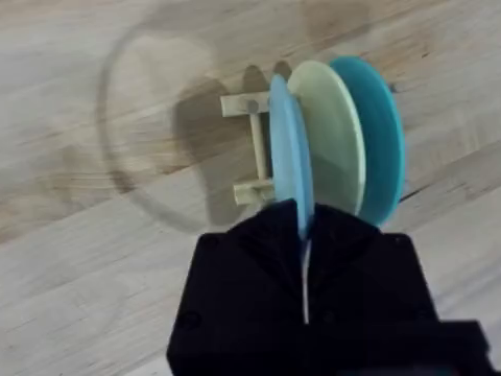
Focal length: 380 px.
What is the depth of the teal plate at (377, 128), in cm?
22.7
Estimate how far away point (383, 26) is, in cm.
31.8
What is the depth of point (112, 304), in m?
0.298
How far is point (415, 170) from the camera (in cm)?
35.0
